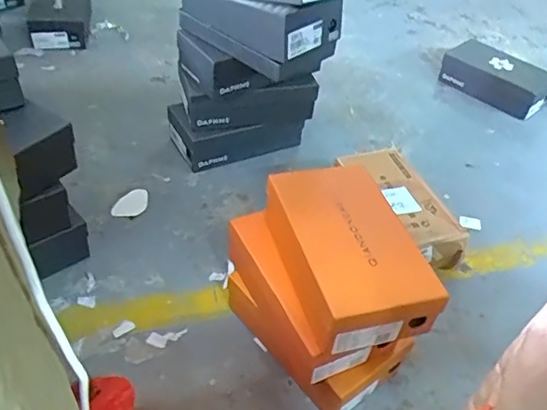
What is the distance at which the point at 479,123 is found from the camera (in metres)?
1.555

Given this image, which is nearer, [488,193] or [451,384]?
[451,384]

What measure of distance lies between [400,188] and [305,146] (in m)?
0.328

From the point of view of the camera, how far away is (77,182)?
1.157 metres

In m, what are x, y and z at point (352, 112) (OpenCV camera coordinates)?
(0.222, -0.262, 1.564)

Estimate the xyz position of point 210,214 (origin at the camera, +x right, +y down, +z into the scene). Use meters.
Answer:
(-0.136, 0.020, 1.205)

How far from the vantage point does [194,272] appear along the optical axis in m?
1.040

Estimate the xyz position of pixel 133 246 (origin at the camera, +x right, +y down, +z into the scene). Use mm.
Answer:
(-272, 80, 1078)

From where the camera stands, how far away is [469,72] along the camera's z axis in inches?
65.19

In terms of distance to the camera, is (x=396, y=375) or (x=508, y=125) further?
(x=508, y=125)

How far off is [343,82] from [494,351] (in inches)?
36.43

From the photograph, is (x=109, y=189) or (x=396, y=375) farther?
(x=109, y=189)

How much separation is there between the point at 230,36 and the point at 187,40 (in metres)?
0.088

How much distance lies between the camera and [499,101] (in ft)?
5.266

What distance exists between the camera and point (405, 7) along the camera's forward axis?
7.076 ft

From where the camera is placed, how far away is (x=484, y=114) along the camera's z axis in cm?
157.7

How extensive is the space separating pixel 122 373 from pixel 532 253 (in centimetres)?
85.5

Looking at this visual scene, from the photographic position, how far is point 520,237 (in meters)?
1.208

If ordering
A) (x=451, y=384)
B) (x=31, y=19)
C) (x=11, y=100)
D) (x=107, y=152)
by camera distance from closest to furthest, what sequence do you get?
(x=11, y=100), (x=451, y=384), (x=107, y=152), (x=31, y=19)

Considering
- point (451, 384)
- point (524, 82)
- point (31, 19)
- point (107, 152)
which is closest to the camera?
point (451, 384)

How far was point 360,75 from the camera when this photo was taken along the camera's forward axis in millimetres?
1699

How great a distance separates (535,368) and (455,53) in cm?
127.3

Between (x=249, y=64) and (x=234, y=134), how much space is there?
16.9 cm
